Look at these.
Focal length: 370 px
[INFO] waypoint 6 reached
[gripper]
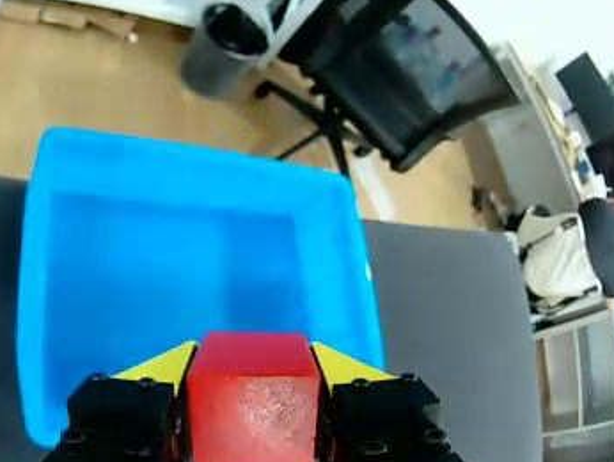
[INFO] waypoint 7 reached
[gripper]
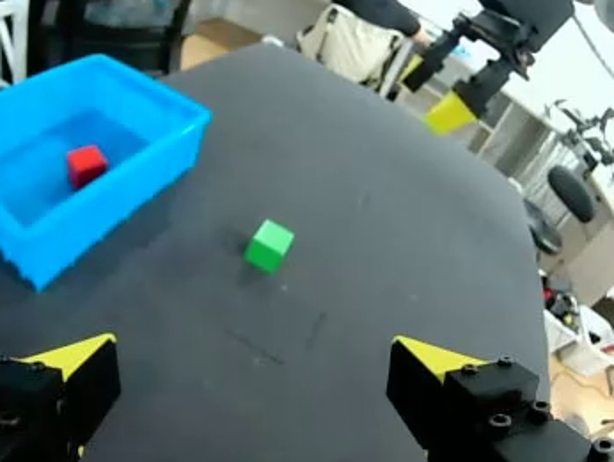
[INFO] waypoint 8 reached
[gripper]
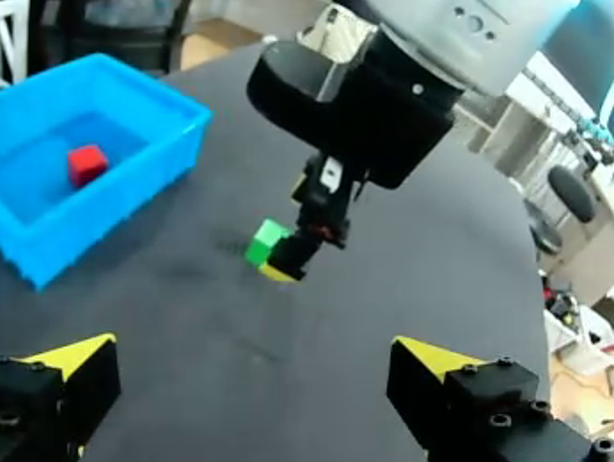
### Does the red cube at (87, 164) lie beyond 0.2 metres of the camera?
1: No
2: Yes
2

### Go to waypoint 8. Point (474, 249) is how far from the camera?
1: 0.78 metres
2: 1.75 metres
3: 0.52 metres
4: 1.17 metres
3

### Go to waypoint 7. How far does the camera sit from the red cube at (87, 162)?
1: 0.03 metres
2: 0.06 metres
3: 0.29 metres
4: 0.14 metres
3

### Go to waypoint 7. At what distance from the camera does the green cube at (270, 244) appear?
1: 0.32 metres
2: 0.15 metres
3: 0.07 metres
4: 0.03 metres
1

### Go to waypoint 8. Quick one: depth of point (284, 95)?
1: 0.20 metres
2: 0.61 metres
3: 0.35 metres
1

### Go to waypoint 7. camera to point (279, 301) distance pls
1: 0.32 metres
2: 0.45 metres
1

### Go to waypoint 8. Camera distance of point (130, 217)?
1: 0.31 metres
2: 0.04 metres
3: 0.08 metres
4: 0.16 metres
1

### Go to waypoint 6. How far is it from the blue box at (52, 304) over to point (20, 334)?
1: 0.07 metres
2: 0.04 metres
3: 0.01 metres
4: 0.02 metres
1

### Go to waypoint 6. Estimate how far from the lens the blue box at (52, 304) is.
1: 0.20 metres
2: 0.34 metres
1

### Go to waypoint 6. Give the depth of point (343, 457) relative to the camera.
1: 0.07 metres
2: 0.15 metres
1

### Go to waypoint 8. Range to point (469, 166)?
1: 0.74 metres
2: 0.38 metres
1

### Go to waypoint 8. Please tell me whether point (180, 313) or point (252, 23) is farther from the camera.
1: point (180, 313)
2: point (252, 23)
2

